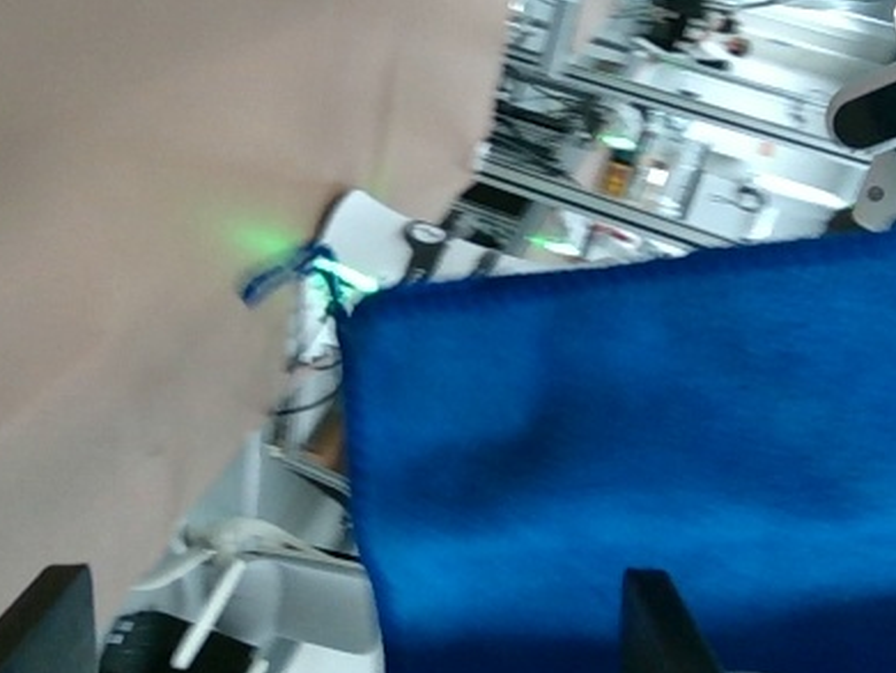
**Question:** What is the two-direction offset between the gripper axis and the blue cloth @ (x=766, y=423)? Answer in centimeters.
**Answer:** Right: 7.9 centimeters, then up: 3.4 centimeters.

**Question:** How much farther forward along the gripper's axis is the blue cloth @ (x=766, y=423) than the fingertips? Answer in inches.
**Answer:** Around 0.5 inches.

